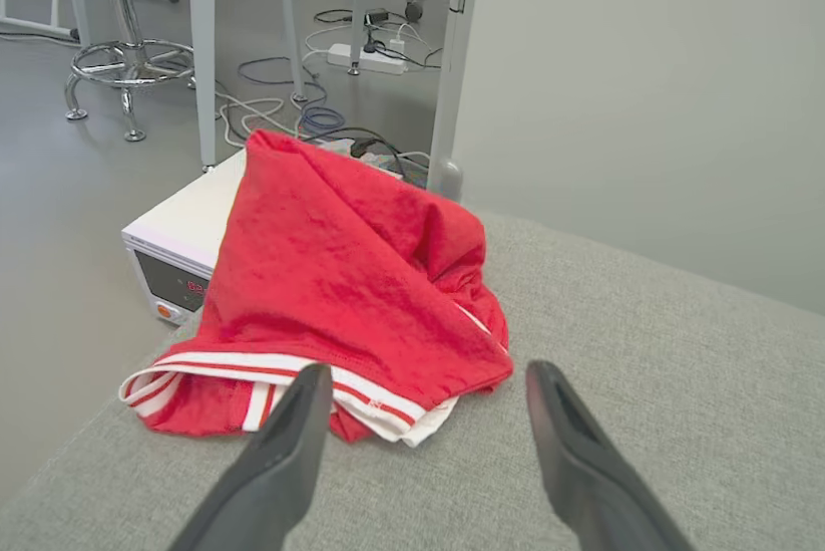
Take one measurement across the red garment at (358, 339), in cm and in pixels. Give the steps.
True size ~ 15.1 cm
Edges: (213, 277), (479, 391)
Size in the image = sqrt((479 - 213)**2 + (391 - 277)**2) = 289 px
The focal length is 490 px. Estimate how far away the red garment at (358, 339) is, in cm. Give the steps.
Distance from the camera = focal length * true size / size in the image = 490 * 15.1 / 289 = 25.6 cm
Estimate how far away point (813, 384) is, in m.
0.292
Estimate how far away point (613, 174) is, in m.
0.569
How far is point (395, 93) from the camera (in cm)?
134.5
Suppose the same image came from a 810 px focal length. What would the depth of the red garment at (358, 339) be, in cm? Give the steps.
Distance from the camera = focal length * true size / size in the image = 810 * 15.1 / 289 = 42.3 cm
